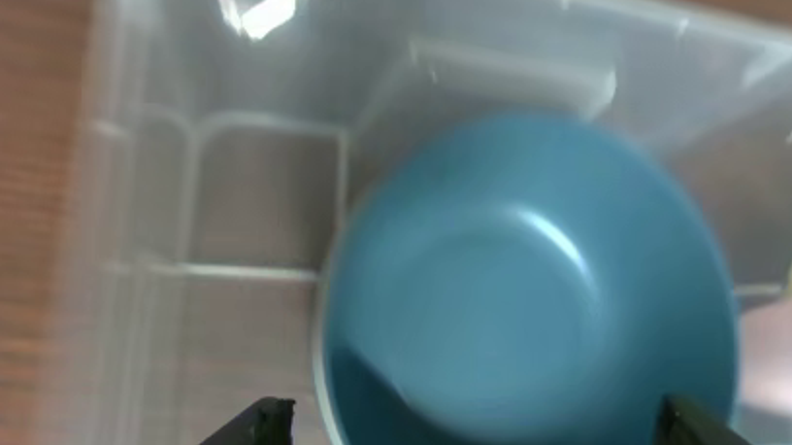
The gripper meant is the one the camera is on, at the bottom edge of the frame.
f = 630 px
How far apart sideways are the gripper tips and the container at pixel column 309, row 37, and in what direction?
Left: 5.4 centimetres
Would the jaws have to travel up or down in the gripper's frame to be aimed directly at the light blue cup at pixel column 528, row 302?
Down
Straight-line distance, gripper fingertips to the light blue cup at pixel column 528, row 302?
21.4 centimetres
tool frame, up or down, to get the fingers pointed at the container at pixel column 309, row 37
Up
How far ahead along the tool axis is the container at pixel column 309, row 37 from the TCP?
16.2 centimetres
